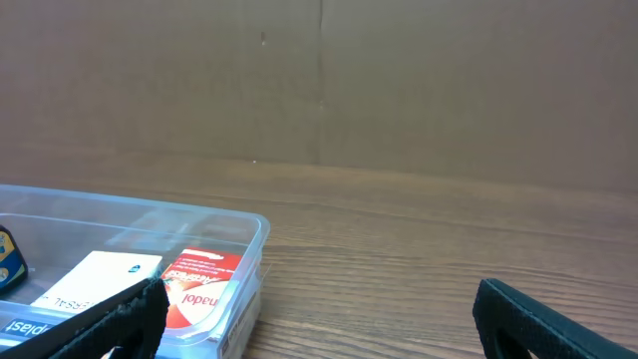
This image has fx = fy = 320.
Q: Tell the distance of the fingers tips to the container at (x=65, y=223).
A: 14.0 inches
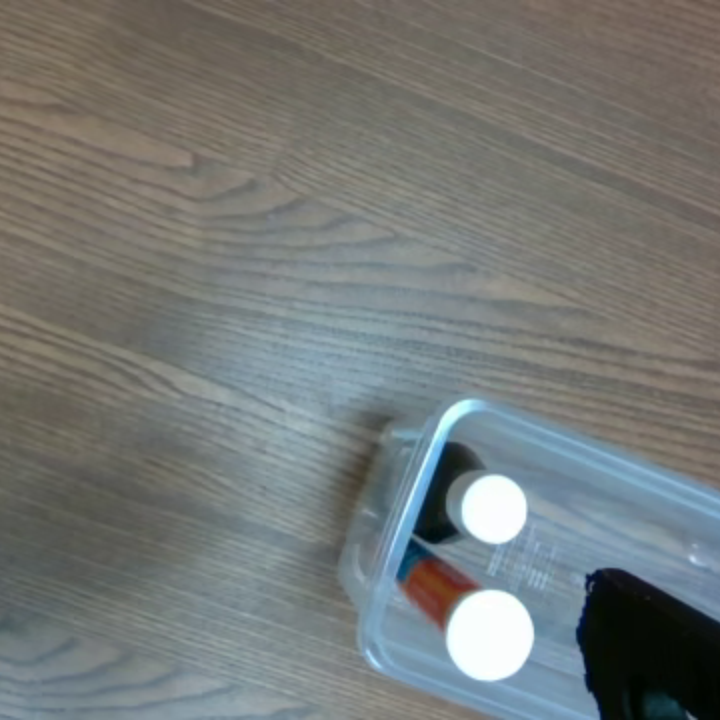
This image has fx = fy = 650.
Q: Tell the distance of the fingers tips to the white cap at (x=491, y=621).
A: 7.5 inches
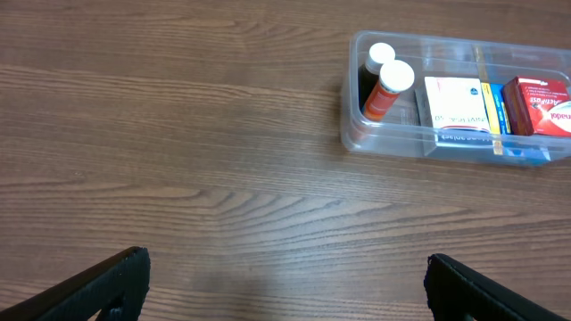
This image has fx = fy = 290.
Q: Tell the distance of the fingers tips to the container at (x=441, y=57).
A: 15.3 inches
